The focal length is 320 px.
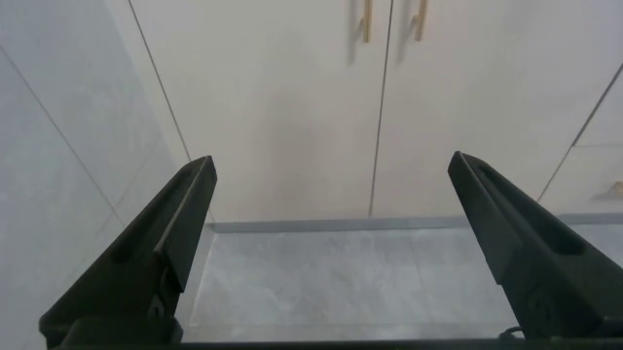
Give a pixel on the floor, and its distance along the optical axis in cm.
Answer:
(341, 282), 76.7 cm

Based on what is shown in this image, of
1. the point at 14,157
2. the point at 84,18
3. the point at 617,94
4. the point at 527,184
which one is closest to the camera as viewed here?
the point at 14,157

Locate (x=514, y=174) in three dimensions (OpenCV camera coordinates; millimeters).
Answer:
(436, -9, 668)

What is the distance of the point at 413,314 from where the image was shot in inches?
27.80

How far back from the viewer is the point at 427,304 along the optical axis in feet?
2.363

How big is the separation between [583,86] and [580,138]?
123mm

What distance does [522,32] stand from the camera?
18.76 inches

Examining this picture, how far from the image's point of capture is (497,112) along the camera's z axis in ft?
1.869

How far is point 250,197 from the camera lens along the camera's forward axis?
2.353ft

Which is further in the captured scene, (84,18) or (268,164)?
(268,164)

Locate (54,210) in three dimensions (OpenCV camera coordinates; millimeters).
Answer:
(-296, 37, 362)

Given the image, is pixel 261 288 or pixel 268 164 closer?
pixel 268 164

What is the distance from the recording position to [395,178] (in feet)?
2.228

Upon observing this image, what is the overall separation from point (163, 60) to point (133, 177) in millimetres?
197

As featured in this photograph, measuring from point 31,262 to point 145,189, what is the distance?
0.755 ft

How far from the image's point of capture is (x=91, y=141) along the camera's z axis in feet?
1.400

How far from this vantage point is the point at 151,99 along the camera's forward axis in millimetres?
559

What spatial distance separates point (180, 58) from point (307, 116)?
9.06 inches
